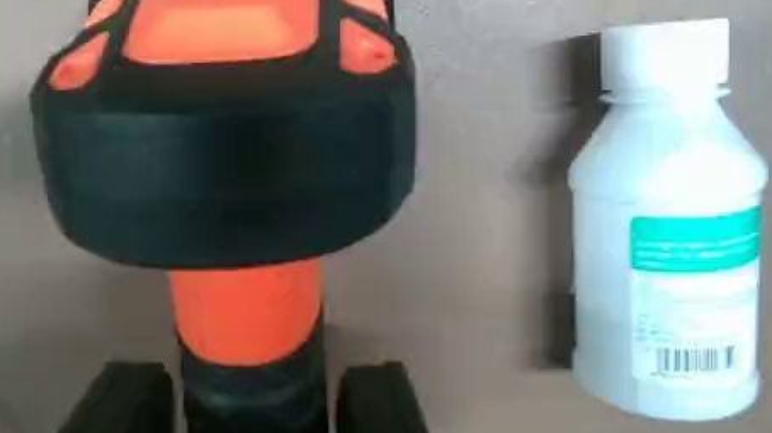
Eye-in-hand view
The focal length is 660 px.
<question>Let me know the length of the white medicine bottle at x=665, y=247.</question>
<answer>9.9 centimetres.</answer>
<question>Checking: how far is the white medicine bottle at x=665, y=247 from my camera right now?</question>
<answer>15.9 centimetres.</answer>
